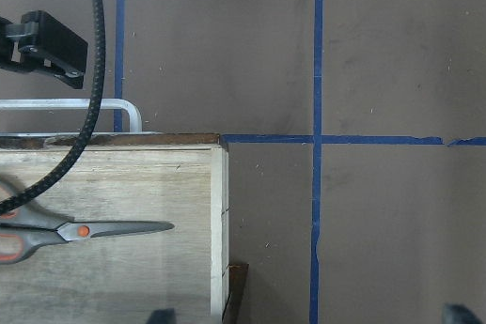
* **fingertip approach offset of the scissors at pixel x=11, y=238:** 24.5 cm
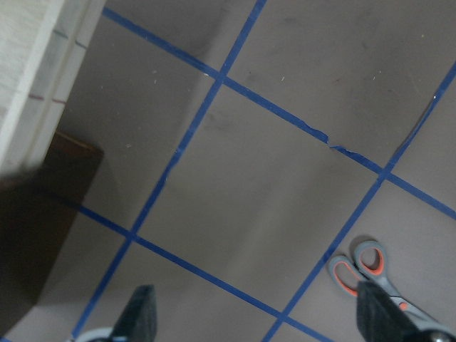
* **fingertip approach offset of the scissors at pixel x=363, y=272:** 27.4 cm
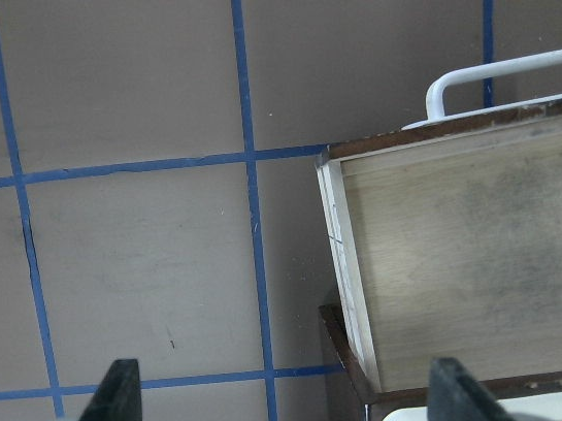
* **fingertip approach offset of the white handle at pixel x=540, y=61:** 21.0 cm
